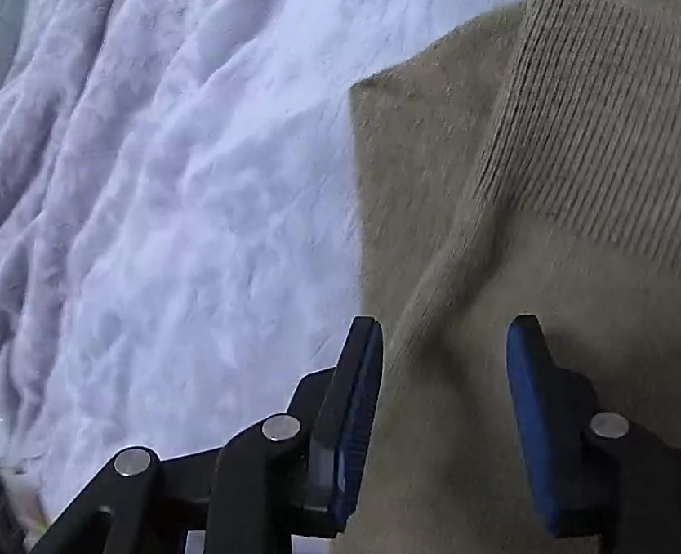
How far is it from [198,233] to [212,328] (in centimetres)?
6.8

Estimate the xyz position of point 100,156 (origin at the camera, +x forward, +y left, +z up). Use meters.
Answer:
(0.469, 0.252, 0.112)

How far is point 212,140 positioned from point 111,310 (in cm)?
20.7

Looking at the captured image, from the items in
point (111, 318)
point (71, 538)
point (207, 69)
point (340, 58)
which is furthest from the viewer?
point (111, 318)

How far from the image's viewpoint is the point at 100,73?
0.455 metres

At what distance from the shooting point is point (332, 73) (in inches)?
10.15

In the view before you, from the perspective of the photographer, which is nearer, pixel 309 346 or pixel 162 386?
pixel 309 346

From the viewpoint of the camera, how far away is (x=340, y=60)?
9.97 inches

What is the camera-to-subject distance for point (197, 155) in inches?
13.93

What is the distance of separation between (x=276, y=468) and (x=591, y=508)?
0.173ft

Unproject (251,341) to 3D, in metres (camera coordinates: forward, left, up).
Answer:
(0.290, 0.052, -0.038)

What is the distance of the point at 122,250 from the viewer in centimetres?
43.8

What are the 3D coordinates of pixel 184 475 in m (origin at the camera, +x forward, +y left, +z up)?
(0.085, 0.030, -0.037)

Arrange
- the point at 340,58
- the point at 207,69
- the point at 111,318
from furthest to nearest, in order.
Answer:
the point at 111,318 → the point at 207,69 → the point at 340,58

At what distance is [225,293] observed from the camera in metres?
0.312

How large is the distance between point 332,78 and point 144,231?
231 millimetres

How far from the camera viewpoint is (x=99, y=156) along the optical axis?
0.469 meters

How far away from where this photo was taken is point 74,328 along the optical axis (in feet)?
1.569

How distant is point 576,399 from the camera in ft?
0.300

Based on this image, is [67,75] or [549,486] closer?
[549,486]

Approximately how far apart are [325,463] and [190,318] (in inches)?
10.85

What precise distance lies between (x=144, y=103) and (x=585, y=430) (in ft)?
1.487
